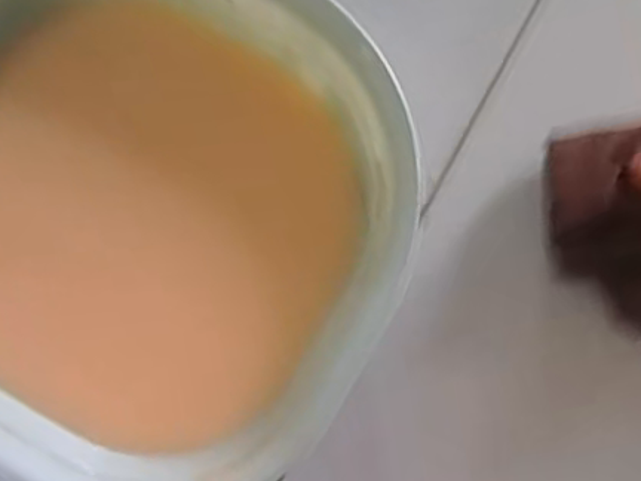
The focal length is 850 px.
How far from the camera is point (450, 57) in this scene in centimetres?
42.5

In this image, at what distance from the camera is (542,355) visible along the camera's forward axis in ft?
1.303

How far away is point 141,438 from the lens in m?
0.381

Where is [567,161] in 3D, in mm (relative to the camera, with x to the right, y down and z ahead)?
(110, -34, 380)

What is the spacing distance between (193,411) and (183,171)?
10.9 centimetres

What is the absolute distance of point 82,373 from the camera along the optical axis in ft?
1.285

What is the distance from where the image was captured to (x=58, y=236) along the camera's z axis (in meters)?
0.399

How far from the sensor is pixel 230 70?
0.388m

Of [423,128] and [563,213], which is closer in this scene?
[563,213]

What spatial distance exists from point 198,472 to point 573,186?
0.686ft

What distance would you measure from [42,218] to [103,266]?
34 mm

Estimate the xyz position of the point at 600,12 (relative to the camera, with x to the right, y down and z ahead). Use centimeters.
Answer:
(13.2, -10.6, 41.5)

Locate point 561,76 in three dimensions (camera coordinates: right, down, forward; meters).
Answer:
(0.115, -0.076, 0.413)

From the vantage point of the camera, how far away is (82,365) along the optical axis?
15.43 inches

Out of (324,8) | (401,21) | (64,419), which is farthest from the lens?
(401,21)

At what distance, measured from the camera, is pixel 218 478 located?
0.364 metres

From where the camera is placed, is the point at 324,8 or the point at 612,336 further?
the point at 612,336

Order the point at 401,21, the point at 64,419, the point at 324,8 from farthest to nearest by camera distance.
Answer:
the point at 401,21 > the point at 64,419 > the point at 324,8

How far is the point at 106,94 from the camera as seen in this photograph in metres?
0.395

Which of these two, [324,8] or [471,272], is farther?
[471,272]

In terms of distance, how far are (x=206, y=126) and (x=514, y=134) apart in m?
0.143

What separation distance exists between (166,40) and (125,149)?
0.051 metres

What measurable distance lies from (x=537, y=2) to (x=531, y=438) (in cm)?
20.8
